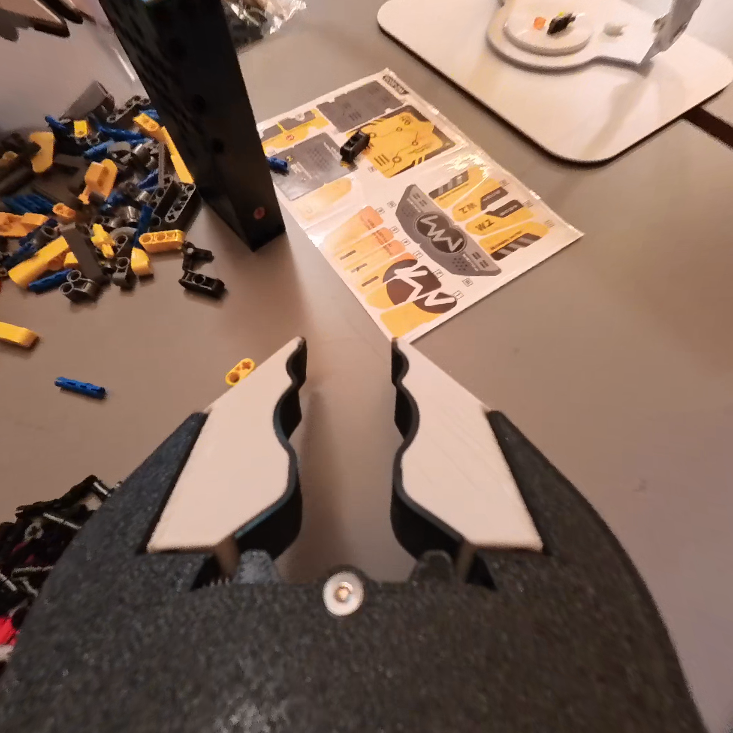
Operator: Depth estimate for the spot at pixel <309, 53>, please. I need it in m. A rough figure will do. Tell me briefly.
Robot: The spot at pixel <309, 53> sits 0.27 m from the camera.
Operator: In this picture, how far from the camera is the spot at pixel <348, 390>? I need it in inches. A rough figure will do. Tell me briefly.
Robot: The range from the camera to the spot at pixel <348, 390> is 7 in.
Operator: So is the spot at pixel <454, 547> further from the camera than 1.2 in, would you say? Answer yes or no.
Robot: yes
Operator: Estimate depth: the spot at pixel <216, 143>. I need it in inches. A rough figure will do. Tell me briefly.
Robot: Along the camera's viewing axis, the spot at pixel <216, 143> is 6 in out.
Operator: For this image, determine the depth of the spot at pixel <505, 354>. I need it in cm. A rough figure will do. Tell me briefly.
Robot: In camera coordinates, the spot at pixel <505, 354> has a depth of 17 cm.
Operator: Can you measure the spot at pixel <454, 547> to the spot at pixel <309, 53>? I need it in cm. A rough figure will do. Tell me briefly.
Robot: Straight-line distance, the spot at pixel <454, 547> to the spot at pixel <309, 53>: 35 cm.
